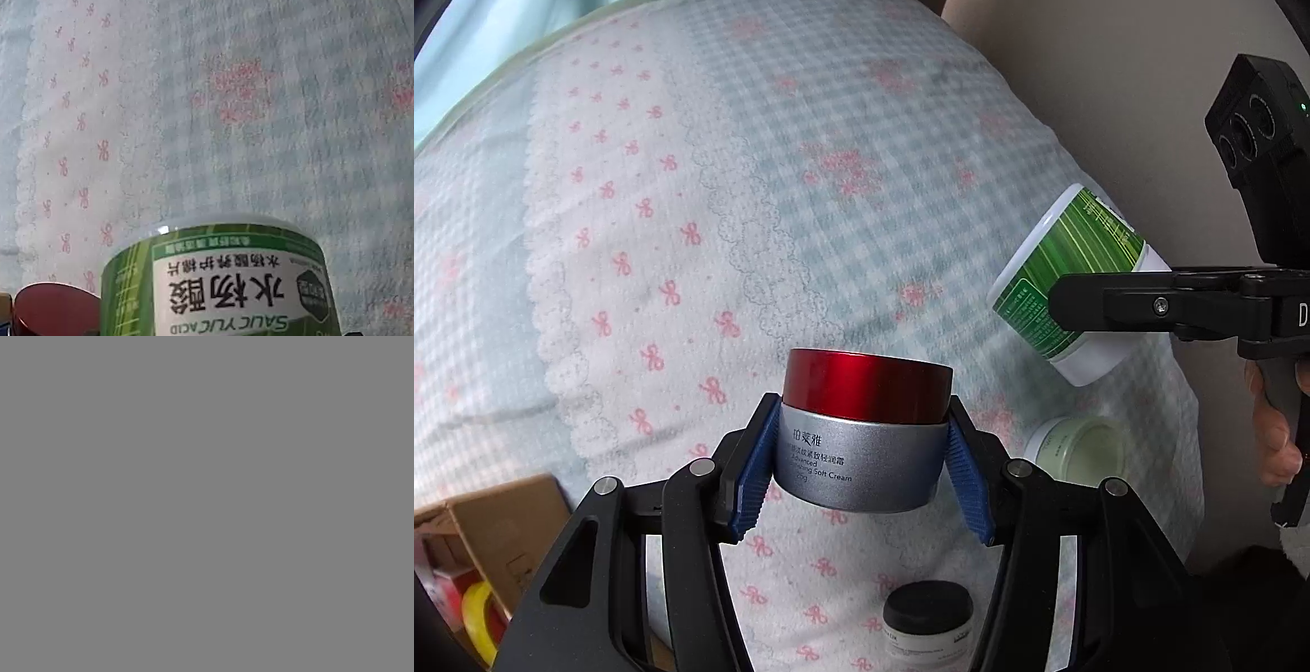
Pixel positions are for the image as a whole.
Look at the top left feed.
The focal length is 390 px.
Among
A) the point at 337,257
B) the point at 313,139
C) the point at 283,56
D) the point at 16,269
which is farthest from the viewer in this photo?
the point at 16,269

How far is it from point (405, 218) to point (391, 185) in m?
0.016

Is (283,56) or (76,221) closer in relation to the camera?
(283,56)

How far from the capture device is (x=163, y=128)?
0.807 feet

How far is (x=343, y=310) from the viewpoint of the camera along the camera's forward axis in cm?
15.9

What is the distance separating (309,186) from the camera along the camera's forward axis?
7.18 inches

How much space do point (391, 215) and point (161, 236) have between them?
0.112 metres

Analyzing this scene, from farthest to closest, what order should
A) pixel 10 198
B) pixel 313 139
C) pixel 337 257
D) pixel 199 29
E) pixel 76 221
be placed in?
pixel 10 198 > pixel 76 221 > pixel 199 29 > pixel 313 139 > pixel 337 257

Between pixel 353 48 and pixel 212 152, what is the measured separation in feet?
0.314

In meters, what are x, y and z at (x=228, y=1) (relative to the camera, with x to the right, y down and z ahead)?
(0.013, -0.110, 0.241)

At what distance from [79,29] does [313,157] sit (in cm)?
26.1

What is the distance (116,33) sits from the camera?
0.991 ft

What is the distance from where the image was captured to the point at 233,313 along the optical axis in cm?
7.7

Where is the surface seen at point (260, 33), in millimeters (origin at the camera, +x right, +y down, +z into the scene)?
(30, -80, 219)

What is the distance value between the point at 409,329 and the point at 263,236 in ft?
0.335

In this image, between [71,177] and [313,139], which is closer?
[313,139]

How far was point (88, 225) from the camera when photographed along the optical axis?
27.0 cm

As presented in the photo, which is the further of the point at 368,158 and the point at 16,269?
the point at 16,269

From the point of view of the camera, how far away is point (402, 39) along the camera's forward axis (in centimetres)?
16.9

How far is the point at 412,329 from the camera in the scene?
0.138 meters

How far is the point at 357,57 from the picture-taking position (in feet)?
0.594

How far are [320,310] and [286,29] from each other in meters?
0.169

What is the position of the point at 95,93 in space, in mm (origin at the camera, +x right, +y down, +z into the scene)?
(-87, -61, 296)
